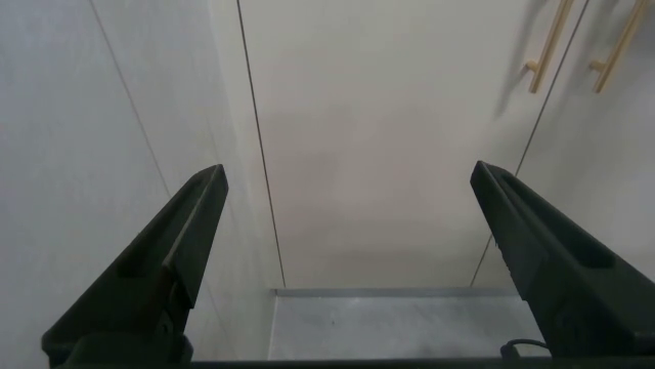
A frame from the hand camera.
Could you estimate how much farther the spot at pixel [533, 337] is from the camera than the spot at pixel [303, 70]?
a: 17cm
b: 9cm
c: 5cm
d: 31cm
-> d
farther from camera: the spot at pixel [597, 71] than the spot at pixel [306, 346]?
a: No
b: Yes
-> a
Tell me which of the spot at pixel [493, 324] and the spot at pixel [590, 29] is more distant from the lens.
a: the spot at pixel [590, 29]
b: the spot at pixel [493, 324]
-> b
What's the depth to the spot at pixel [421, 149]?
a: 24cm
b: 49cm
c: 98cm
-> b
